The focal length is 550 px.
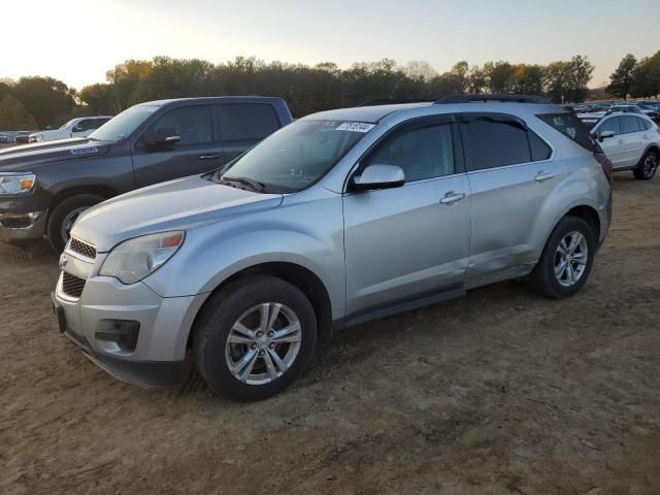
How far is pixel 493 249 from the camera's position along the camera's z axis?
4.43 meters

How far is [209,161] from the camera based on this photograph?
737 cm

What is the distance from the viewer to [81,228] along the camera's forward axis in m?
3.59

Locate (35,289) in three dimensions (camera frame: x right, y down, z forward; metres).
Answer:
(-3.01, 0.43, 5.66)

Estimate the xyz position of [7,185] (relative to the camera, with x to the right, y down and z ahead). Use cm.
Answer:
(-367, -71, 632)

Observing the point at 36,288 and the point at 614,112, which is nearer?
the point at 36,288

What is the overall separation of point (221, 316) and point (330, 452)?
3.12 ft

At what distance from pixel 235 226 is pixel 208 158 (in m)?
4.35

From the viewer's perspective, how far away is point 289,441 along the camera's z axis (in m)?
2.99

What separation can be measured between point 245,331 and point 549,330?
2517 mm

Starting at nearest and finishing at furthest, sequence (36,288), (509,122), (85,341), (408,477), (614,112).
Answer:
(408,477)
(85,341)
(509,122)
(36,288)
(614,112)

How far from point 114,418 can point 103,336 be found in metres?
0.51

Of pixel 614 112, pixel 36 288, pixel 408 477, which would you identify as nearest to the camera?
pixel 408 477

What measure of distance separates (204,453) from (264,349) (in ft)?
2.28

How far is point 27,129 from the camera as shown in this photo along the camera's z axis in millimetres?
61281

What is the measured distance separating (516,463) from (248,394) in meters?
1.54

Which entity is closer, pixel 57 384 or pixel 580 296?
pixel 57 384

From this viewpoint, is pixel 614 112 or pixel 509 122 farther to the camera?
pixel 614 112

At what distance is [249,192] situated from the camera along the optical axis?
375 centimetres

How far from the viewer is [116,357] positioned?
3.12 m

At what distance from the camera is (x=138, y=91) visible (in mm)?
76812

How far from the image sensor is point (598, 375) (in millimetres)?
3641

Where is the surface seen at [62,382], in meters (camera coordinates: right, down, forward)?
(-1.78, 0.90, 3.69)
